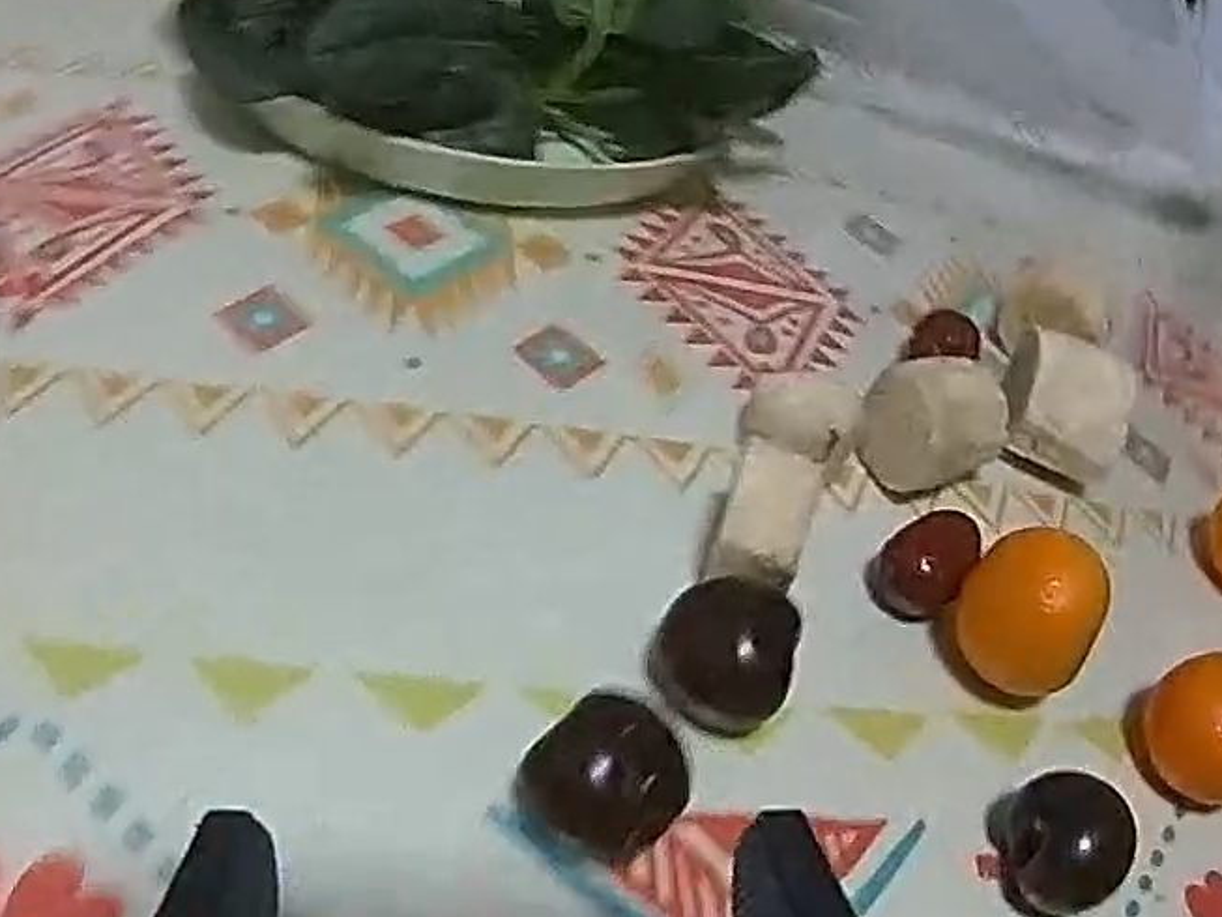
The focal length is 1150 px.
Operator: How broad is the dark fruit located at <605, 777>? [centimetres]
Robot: 2.5
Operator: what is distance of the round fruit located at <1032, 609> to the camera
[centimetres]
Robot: 20.7
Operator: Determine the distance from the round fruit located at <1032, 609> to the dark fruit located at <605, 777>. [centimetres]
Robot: 9.6
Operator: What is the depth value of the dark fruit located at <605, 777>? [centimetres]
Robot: 17.2
